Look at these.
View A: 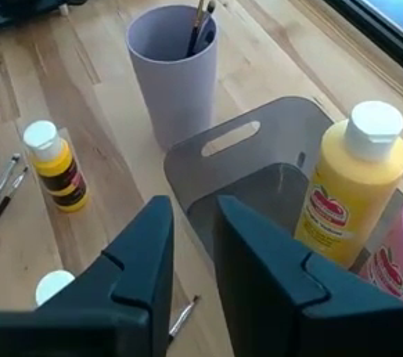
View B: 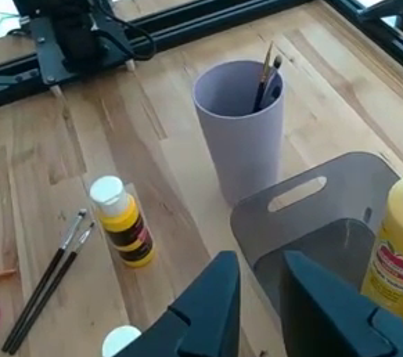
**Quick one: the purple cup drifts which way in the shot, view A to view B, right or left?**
right

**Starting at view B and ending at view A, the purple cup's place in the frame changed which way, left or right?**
left

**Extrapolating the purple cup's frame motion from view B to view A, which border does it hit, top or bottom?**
top

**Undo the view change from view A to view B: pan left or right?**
right

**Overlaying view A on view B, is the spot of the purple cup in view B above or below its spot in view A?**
below

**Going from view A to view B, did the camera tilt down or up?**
up

